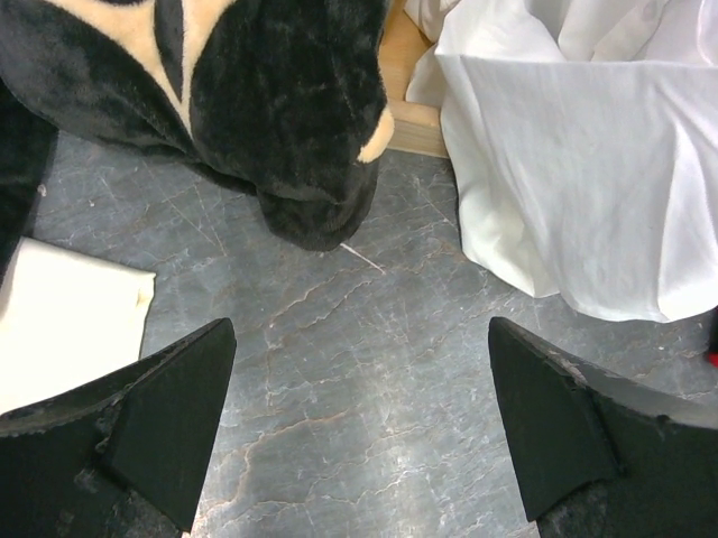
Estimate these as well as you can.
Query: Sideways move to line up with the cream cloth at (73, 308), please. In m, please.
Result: 0.200 m left
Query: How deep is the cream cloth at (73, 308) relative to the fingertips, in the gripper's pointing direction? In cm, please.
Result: 9.1 cm
